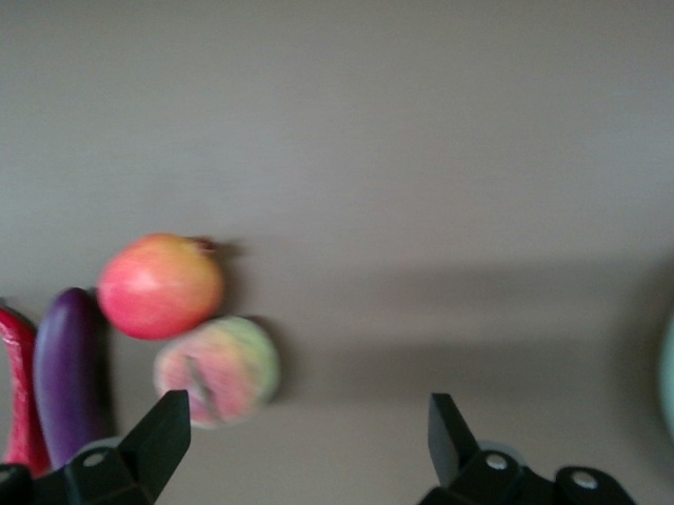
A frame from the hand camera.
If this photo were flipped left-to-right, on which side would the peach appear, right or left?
Right
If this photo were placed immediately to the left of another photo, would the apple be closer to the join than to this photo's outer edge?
No
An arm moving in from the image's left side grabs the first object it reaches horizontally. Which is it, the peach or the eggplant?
The eggplant
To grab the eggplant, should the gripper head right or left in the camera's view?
Left
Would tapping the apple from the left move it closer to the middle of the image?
Yes
